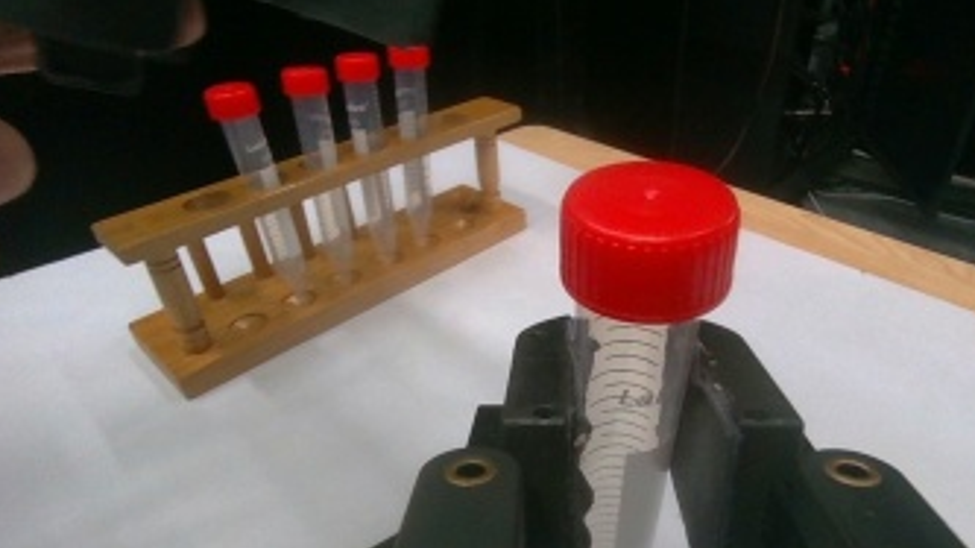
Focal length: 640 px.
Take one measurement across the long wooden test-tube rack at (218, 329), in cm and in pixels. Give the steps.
Actual size ≈ 21.6 cm
Opposite edges: (161, 304), (498, 194)
Size in the image = √((498 - 161)² + (304 - 194)²) = 354 px
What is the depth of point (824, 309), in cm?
36.9
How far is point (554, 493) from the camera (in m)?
0.076
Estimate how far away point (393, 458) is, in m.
0.283
